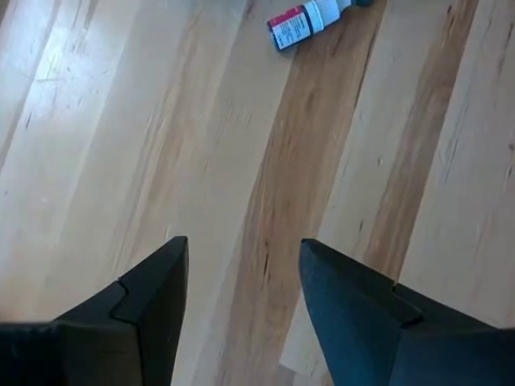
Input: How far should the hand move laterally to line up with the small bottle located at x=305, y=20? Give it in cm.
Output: Right: 3.9 cm
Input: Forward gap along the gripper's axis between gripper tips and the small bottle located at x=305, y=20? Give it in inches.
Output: 4.9 in
